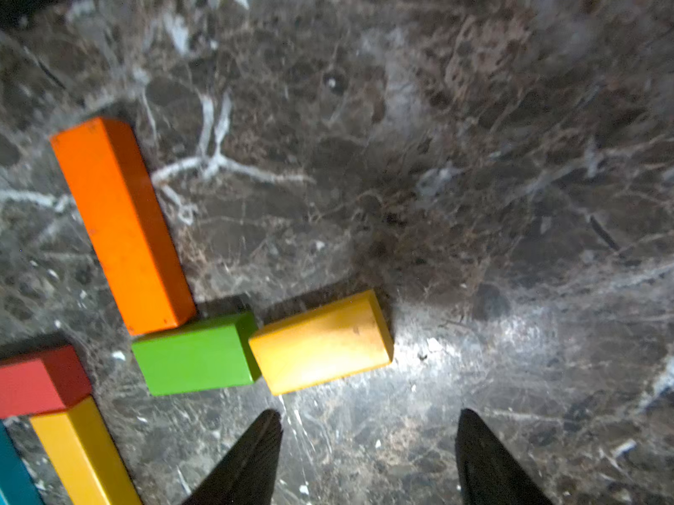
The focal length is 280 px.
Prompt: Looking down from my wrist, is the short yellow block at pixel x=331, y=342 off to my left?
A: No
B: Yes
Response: B

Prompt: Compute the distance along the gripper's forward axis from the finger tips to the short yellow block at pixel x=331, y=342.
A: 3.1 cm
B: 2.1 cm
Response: A

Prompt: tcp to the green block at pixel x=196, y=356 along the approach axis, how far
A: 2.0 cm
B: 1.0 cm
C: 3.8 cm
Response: C

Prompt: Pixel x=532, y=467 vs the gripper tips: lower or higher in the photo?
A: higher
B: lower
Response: B

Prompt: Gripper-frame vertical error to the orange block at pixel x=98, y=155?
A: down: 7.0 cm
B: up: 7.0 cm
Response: B

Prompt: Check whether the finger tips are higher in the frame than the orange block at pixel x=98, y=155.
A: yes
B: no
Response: B

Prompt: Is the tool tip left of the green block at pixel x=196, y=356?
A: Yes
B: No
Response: B

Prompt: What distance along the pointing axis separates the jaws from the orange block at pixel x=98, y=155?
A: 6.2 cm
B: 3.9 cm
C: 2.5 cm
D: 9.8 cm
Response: A

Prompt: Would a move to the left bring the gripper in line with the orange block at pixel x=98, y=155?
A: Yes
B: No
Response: A

